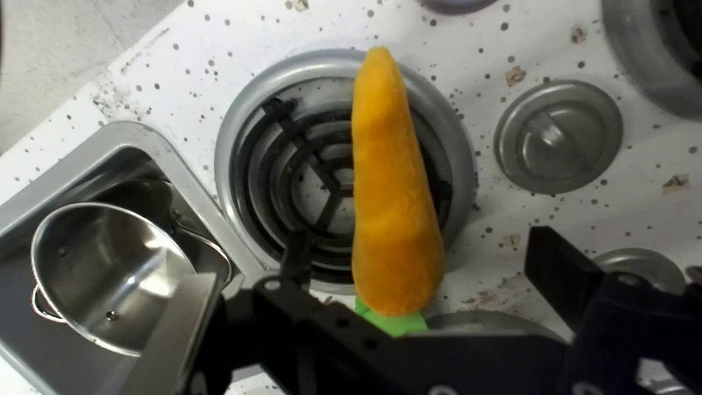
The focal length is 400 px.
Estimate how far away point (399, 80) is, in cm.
16.0
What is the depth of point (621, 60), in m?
0.169
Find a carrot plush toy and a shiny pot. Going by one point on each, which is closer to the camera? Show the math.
Carrot plush toy: pixel (392, 192), depth ≈ 16.9 cm
Shiny pot: pixel (104, 263), depth ≈ 34.0 cm
Comparison: 16.9 < 34.0
Answer: carrot plush toy
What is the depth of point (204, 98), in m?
0.212
